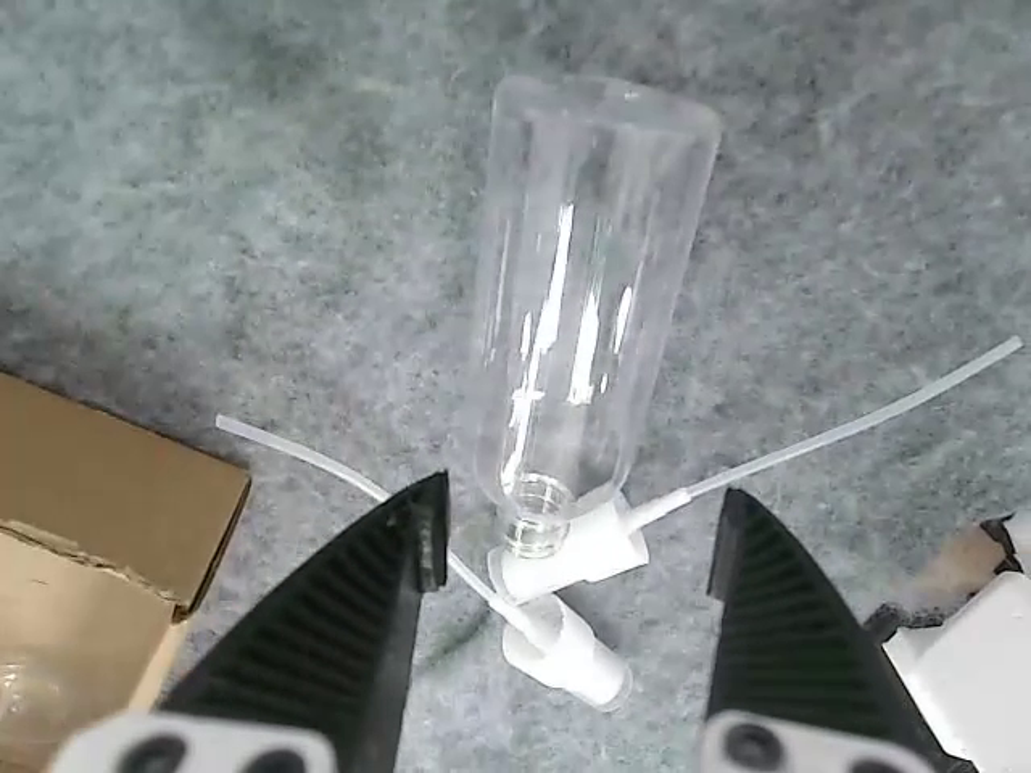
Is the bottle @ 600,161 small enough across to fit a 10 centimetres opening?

Yep

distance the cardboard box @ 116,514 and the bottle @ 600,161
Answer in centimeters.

Best guess: 13.3 centimetres.

